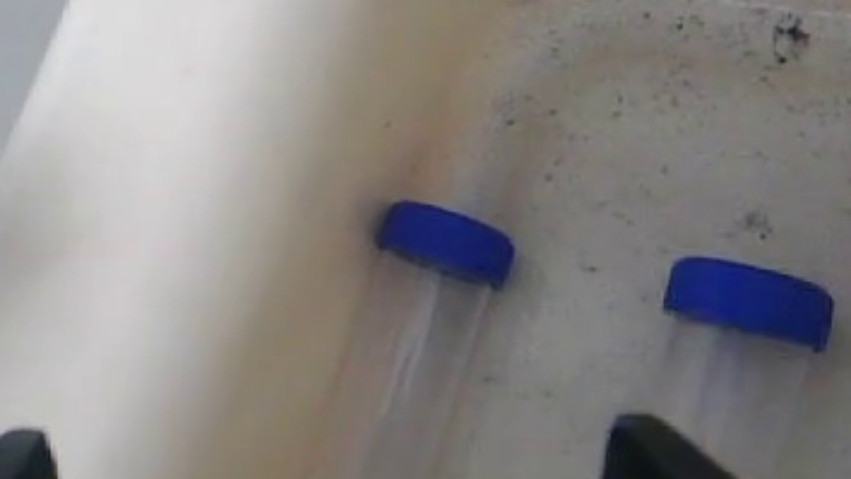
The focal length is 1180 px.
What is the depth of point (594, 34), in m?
0.31
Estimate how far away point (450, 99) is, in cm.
31.5
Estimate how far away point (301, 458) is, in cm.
29.8
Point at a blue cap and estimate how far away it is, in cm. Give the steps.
Position in the image: (712, 290)
Endpoints: (743, 330), (758, 269)
Apparent span = √((758 − 743)² + (330 − 269)²) = 63 px
Physical span ≈ 1.3 cm
Depth = focal length × physical span / apparent span = 1180 × 1.3 / 63 = 24.3 cm
